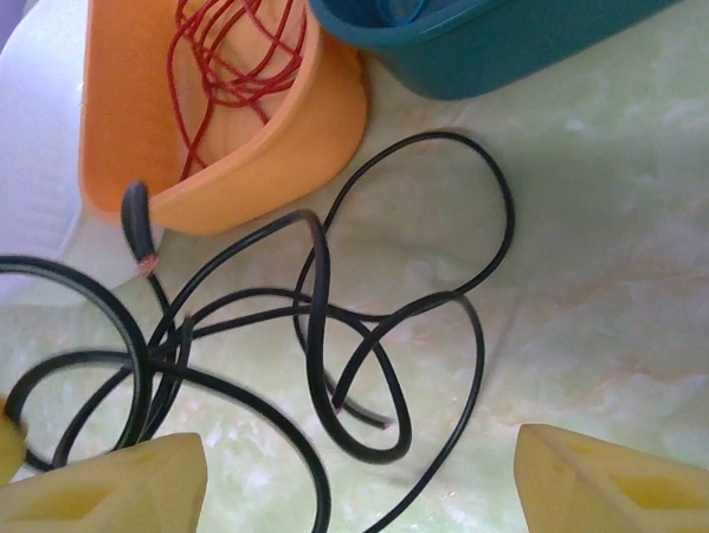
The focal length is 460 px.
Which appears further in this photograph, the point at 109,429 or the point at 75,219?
the point at 109,429

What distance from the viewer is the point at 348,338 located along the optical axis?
21.8 cm

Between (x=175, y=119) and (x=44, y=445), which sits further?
(x=44, y=445)

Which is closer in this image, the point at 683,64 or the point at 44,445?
the point at 683,64

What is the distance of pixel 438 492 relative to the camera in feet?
0.59

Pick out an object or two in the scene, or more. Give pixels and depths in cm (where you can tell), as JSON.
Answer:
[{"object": "orange tub", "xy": [124, 128], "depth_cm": 28.0}, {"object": "black cable", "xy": [315, 344]}, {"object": "red cable", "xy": [211, 85]}]

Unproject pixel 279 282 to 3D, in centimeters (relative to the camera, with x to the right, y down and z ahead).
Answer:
(-4.0, 0.9, 24.9)

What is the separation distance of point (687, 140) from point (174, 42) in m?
0.30

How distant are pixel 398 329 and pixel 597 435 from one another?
8.6 centimetres

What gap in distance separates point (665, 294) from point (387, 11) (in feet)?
0.60

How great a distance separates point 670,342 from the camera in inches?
5.97

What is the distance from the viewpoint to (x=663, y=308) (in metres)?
0.15

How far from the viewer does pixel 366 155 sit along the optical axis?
0.773 feet

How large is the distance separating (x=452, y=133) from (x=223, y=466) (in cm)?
20.5

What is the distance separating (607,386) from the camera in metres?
0.16

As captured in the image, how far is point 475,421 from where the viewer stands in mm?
179

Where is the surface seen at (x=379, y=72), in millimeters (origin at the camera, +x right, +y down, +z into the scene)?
(13, -102, 242)

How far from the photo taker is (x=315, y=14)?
6.99 inches
